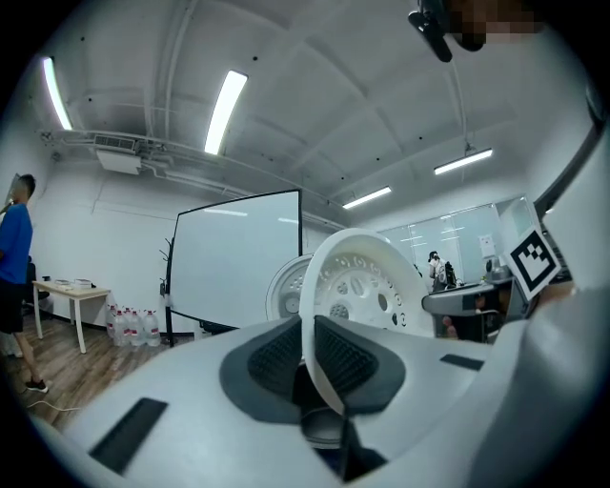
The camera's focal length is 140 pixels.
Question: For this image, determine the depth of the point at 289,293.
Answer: 1.2 ft.

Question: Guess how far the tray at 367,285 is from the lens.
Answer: 0.5 ft.

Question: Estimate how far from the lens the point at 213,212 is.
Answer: 3.2 ft.

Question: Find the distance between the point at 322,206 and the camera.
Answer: 14.6 ft.

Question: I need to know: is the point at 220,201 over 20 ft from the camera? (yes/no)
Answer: No.

